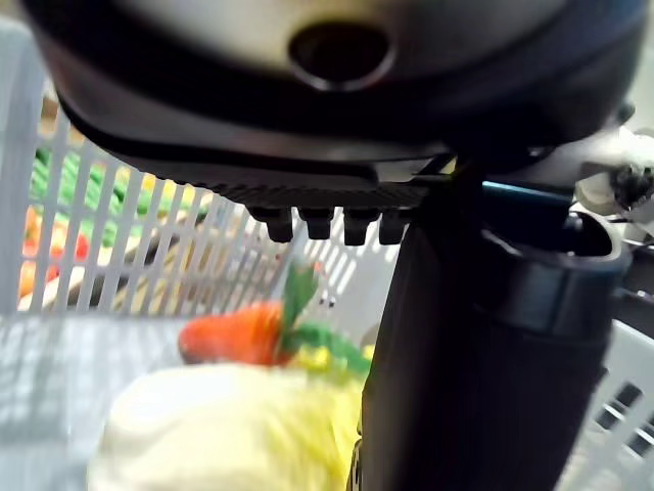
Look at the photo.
Operator: Distance, the surface at column 413, row 345 to the surface at column 94, row 71? Roughly is fine.
Robot: Approximately 70 mm.
Operator: Please report the distance between the lens and the surface at column 629, row 160. Roughly is fine.
Robot: Approximately 229 mm.
Operator: How far back from the lens is the surface at column 245, row 178? Roughly is fine.
Robot: Approximately 69 mm.
Operator: depth from camera for the surface at column 482, row 182
Roughly is fine.
Robot: Approximately 61 mm.
Operator: How far does the surface at column 509, row 438 lie from the point of view of this shot? Roughly is fine.
Robot: Approximately 55 mm.
Operator: Range to the surface at column 607, row 103? Roughly is fine.
Robot: Approximately 51 mm.
